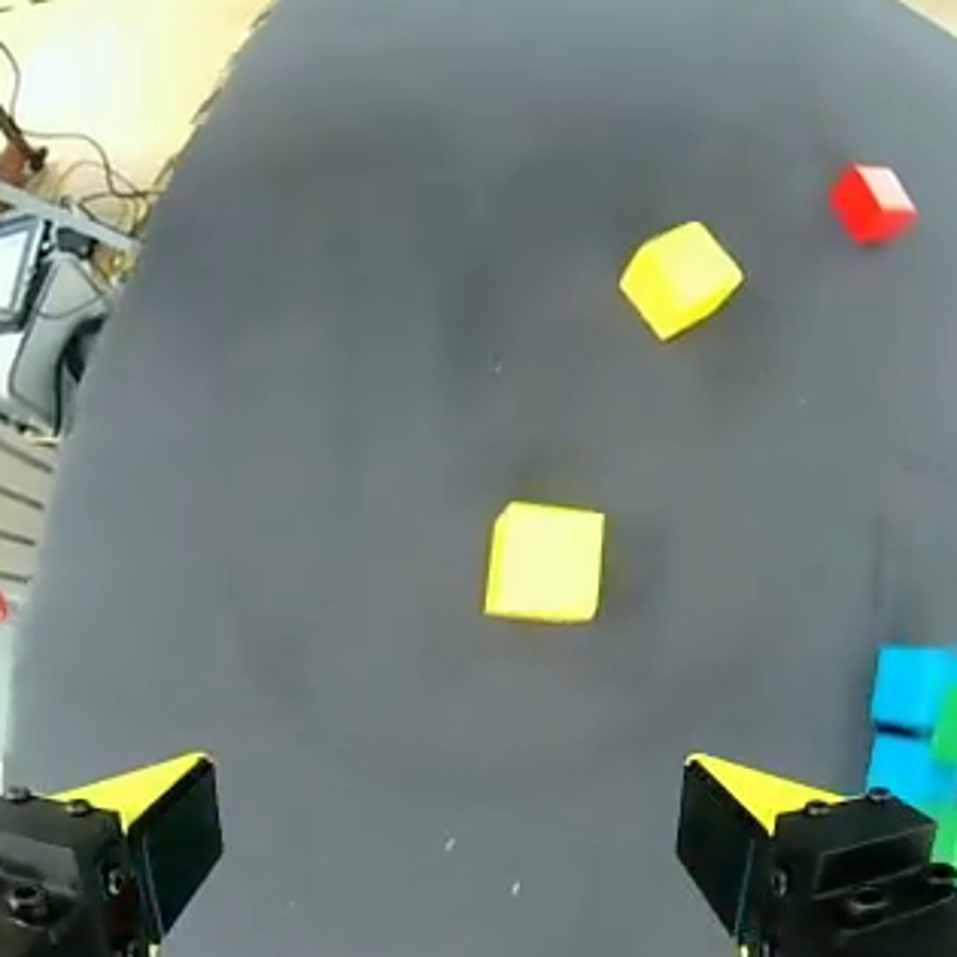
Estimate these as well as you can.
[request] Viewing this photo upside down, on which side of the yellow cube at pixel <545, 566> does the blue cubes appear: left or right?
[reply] left
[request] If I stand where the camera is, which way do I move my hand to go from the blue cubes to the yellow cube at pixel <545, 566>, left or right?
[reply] left
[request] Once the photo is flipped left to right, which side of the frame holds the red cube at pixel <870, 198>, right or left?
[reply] left
